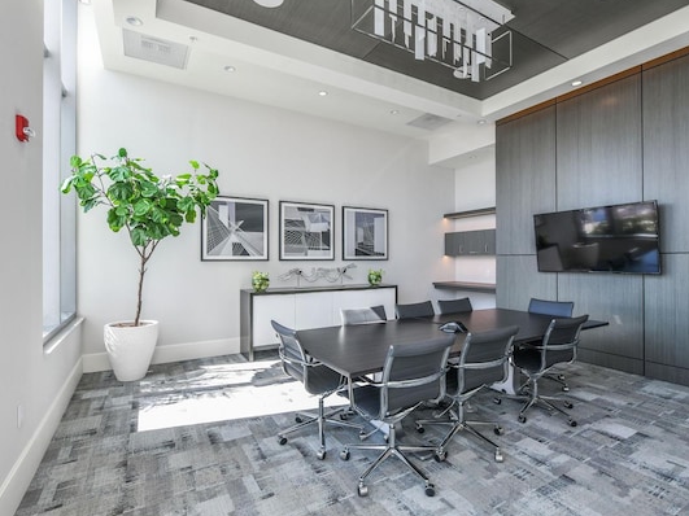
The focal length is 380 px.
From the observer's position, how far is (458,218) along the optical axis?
7432 millimetres

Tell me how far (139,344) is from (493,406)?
12.1ft

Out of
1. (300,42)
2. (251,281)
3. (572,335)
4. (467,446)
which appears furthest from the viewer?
(251,281)

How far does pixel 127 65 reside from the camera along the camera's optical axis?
4.70 metres

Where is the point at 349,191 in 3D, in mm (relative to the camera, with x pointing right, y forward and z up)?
(103, 6445, 1126)

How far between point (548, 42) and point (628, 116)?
1.32 meters

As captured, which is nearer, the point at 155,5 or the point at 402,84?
the point at 155,5

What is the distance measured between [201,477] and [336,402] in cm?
149

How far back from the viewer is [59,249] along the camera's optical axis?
4.02m

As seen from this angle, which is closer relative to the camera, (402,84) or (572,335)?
(572,335)

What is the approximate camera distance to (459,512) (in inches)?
79.6

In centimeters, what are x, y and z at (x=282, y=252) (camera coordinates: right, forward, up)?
(-92, 581, 9)

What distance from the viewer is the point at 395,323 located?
12.0ft

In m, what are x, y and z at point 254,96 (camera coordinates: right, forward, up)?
(-1.25, 5.47, 2.28)

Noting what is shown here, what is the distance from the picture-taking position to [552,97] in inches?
198

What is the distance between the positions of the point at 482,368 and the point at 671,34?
381 centimetres

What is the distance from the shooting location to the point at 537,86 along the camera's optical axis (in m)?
4.81

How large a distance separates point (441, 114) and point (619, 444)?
4448 mm

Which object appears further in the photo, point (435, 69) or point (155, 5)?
point (435, 69)

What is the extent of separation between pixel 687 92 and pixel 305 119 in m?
4.76

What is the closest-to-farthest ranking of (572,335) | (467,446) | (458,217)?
1. (467,446)
2. (572,335)
3. (458,217)

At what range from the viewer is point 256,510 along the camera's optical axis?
6.95ft

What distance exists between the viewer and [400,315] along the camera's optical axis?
3.95 metres
